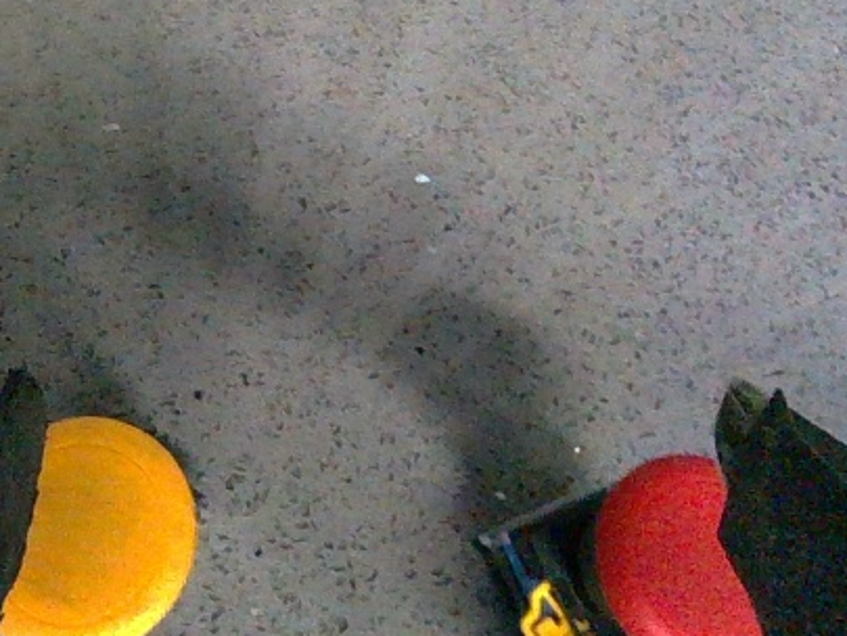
Does moving the yellow button located at (113, 534) rightward, as the camera sees it, eat into the gap between it and the red button located at (674, 593)? Yes.
Seen from the camera, is the motion left or right when the hand shifts sideways from where the yellow button located at (113, 534) is to where the red button located at (674, 593) is? Right.
